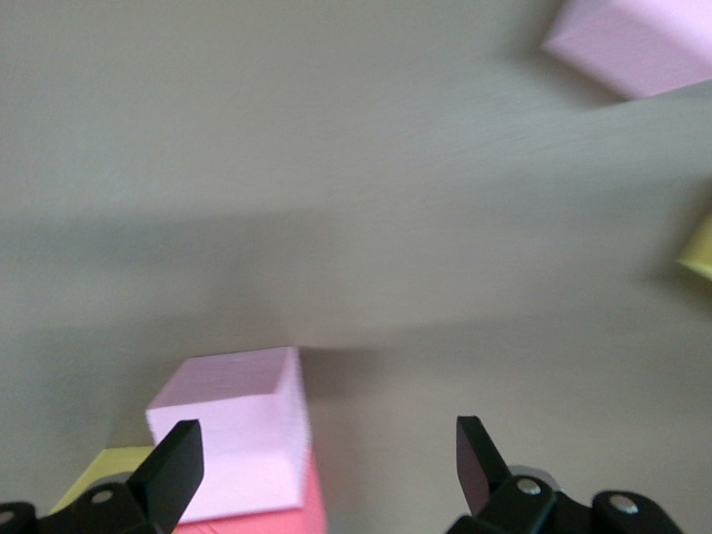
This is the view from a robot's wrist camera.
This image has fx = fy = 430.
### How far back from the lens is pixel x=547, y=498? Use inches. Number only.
3.9

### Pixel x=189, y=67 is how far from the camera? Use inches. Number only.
8.4

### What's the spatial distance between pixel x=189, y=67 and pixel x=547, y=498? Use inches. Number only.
9.1

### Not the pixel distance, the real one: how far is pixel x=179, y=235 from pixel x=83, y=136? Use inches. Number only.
2.7

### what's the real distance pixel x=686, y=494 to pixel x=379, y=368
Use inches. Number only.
8.7

